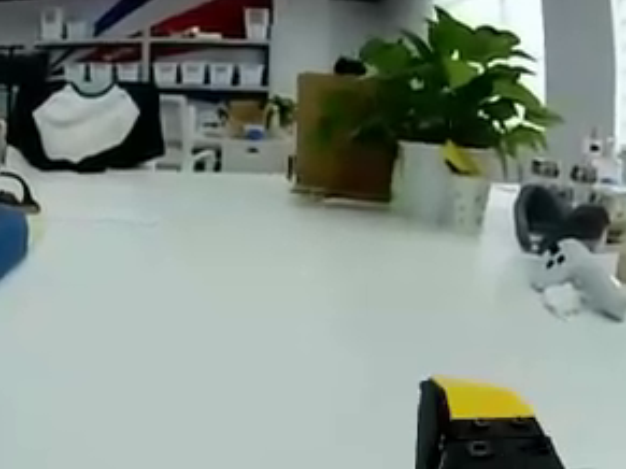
Input: Range to the white table located at (x=242, y=351)?
Output: ~0.297 m
Input: Tell me if pixel (x=149, y=67) is farther away than pixel (x=491, y=95). Return a boolean.
Output: true
Input: For pixel (x=123, y=151) and pixel (x=334, y=123), whose distance to the camera is larger?
Output: pixel (x=123, y=151)
Input: So how far is pixel (x=465, y=205) from the white table located at (x=242, y=351)?
Output: ~0.512 m
